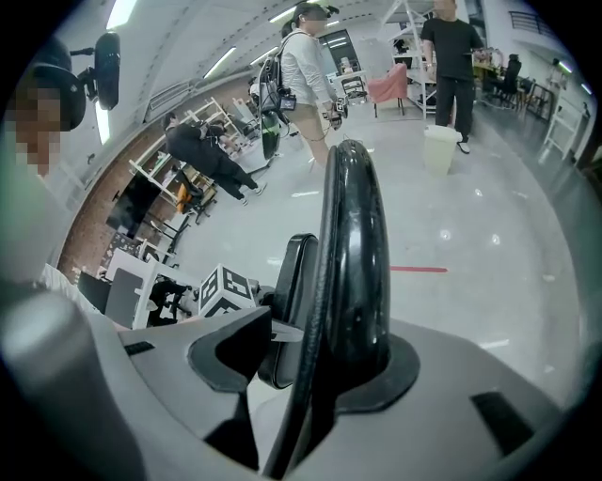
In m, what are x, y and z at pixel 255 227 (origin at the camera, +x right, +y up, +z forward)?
(-0.577, 0.137, 1.651)

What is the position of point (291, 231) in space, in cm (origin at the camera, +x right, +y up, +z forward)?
(-12.3, 7.5, 137.6)

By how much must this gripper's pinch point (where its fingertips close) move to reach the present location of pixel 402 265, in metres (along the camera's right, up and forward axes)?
(0.659, -0.121, 0.728)

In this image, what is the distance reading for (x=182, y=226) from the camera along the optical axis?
3020mm

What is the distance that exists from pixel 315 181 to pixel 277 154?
1485mm

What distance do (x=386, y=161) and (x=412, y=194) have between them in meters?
0.56

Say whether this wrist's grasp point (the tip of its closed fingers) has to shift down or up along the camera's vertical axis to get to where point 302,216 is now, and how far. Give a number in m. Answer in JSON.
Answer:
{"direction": "up", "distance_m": 0.280}

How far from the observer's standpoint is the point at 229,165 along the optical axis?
1511 mm

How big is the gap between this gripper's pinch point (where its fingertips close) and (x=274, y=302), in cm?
19.0

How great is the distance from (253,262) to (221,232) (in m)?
0.99

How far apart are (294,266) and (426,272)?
94.8 cm

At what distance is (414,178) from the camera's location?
1073 millimetres

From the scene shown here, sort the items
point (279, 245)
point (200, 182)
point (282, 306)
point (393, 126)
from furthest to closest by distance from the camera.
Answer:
point (200, 182) → point (393, 126) → point (279, 245) → point (282, 306)

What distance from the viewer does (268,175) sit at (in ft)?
7.16

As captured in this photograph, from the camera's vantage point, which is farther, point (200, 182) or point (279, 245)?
point (200, 182)

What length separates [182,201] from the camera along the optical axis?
213.4 cm

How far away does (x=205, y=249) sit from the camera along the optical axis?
6.476 ft

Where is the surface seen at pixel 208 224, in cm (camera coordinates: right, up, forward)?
(-177.2, 28.3, 236.2)

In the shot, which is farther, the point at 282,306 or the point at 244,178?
the point at 244,178

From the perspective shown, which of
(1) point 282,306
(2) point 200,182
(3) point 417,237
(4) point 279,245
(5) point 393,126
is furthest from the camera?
(2) point 200,182

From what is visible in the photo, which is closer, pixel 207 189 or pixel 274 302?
pixel 274 302

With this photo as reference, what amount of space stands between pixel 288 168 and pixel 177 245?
3103mm

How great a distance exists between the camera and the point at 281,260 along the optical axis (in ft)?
4.11

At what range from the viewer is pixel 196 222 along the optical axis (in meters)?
2.60

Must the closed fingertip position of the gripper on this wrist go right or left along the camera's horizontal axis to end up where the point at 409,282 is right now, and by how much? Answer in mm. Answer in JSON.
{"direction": "right", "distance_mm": 677}

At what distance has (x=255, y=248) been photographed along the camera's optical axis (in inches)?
58.26

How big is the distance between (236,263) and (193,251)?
1.37m
